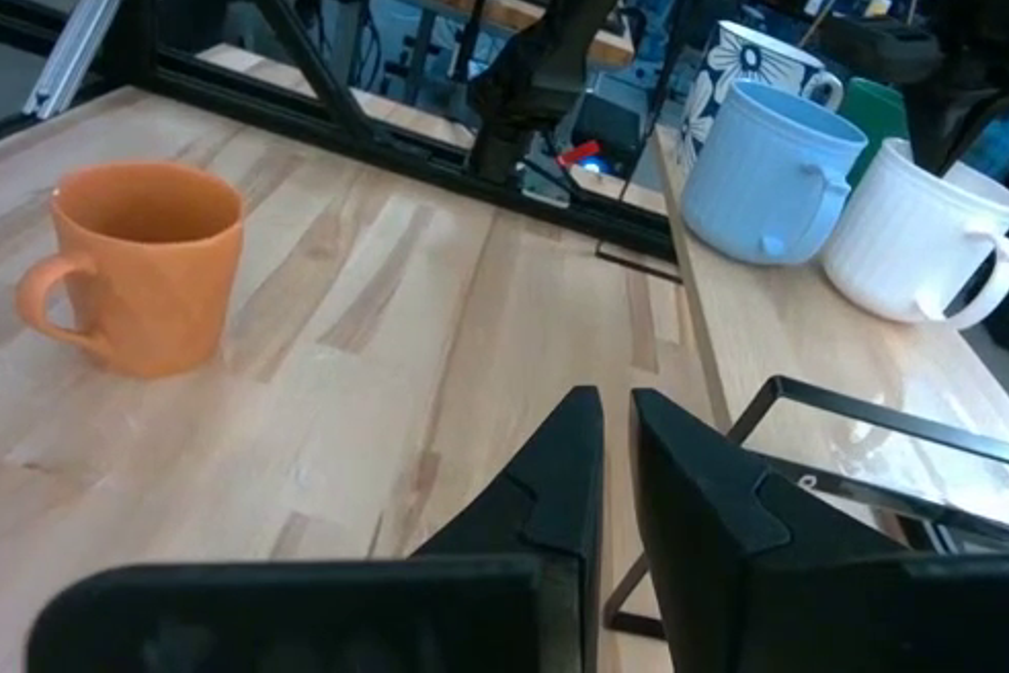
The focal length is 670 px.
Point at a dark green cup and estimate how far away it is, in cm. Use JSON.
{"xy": [872, 109], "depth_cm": 47.1}
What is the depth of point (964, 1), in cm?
34.3
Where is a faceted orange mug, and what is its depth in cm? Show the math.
Position in the image: (144, 214)
Endpoints: (106, 367), (152, 163)
Apparent size = sqrt((152 - 106)^2 + (367 - 163)^2) = 209 px
Real size: about 11.5 cm
Depth = focal length * real size / apparent size = 670 * 11.5 / 209 = 36.9 cm
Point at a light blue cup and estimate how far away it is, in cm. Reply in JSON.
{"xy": [763, 200], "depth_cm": 37.4}
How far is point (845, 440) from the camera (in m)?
0.291
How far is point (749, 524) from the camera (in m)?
0.065
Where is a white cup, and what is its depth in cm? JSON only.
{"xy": [923, 224], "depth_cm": 37.4}
